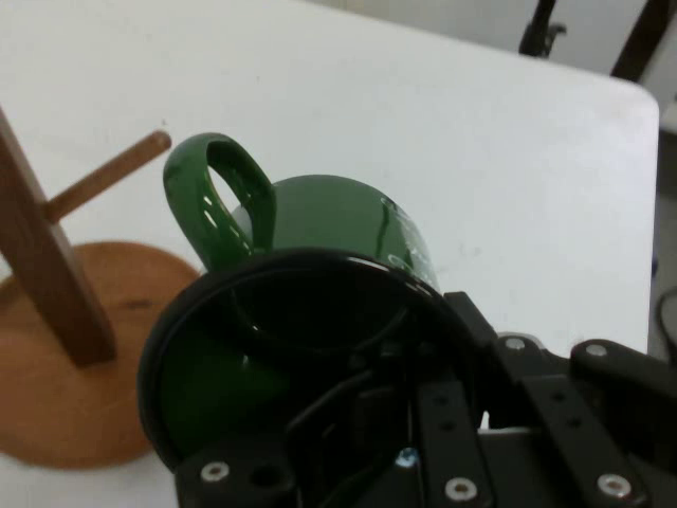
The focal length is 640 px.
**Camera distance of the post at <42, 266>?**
Around 11.3 in.

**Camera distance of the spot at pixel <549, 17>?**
Around 30.5 in.

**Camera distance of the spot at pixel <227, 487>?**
Around 4.1 in.

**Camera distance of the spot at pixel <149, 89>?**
Around 20.4 in.

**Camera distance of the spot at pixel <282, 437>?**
Around 4.7 in.

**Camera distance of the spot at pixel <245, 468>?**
Around 4.3 in.

